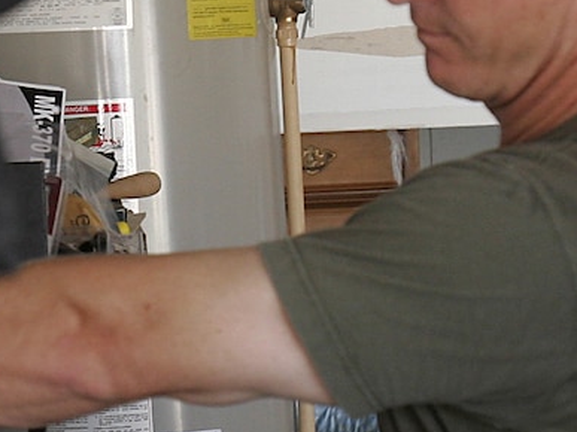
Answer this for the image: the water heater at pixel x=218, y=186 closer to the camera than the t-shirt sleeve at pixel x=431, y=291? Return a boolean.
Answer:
false
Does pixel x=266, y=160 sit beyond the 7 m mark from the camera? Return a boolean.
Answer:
false
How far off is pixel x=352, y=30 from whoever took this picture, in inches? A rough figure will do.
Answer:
Its depth is about 150 in.
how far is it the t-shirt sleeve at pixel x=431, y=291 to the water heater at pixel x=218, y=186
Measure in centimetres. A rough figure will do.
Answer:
Looks like 133 cm.
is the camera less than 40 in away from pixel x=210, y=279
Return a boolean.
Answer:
false
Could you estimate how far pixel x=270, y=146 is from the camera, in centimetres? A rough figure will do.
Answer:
Depth: 301 cm.
